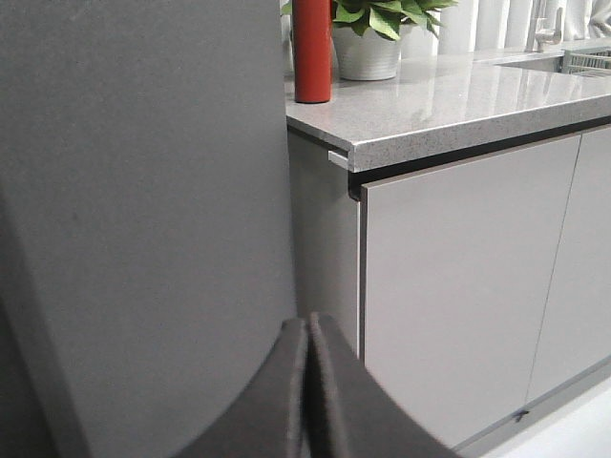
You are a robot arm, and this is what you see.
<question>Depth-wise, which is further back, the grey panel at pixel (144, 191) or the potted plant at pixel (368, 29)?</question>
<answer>potted plant</answer>
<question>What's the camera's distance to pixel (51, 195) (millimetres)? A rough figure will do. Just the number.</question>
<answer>473</answer>
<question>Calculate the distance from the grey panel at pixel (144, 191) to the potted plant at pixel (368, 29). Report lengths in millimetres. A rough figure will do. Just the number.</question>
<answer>760</answer>
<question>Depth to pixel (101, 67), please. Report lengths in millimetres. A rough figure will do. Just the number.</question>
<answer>457</answer>
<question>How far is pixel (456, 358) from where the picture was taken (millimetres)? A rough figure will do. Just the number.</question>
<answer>1004</answer>
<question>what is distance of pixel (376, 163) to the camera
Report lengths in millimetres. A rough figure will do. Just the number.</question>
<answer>699</answer>
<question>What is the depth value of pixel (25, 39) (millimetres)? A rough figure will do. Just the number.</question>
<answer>414</answer>
